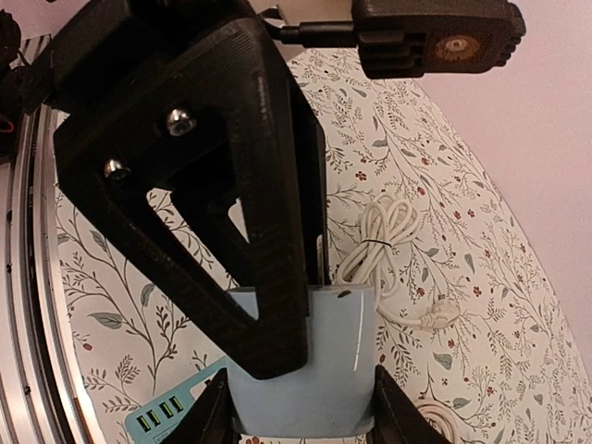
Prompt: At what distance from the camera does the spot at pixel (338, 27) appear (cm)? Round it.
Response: 8

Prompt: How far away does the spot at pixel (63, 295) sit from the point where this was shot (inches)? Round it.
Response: 9

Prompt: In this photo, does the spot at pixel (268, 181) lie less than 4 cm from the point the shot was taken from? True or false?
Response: False

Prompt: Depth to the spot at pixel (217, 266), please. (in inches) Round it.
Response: 12

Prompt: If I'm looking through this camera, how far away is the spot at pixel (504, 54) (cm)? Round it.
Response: 8

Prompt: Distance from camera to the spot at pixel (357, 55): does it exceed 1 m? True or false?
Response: False

